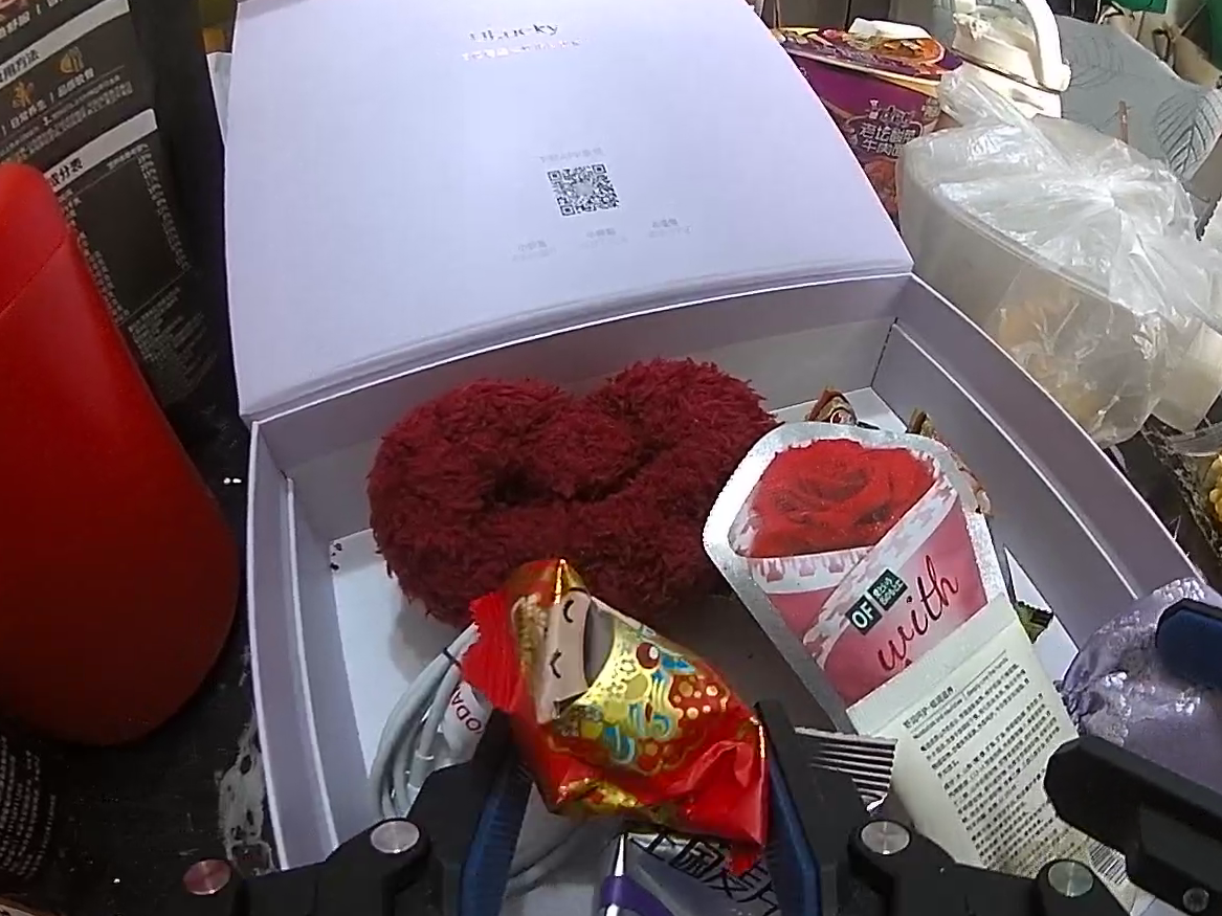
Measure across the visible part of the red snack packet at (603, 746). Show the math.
Physical size ≈ 3.4 cm
Edges: (556, 812), (677, 645)
Size in the image = sqrt((677 - 556)^2 + (812 - 645)^2) = 206 px
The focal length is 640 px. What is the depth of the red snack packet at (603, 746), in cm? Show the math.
Depth = focal length * physical size / size in the image = 640 * 3.4 / 206 = 10.6 cm
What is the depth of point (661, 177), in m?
0.181
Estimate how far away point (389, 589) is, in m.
0.182
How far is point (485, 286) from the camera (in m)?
0.165
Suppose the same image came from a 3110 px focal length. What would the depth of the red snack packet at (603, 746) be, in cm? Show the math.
Depth = focal length * physical size / size in the image = 3110 * 3.4 / 206 = 51.3 cm
